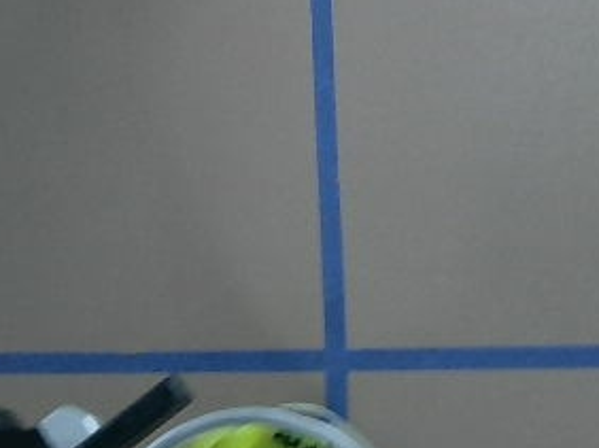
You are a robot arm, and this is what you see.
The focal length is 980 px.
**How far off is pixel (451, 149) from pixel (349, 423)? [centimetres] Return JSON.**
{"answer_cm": 13.5}

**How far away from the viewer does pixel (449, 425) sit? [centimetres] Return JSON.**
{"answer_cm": 44.5}

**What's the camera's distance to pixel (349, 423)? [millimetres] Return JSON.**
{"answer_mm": 447}

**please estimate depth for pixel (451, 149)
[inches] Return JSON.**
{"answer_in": 18.3}

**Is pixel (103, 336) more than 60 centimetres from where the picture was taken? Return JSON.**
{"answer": false}

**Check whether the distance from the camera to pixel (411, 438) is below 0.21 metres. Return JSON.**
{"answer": false}

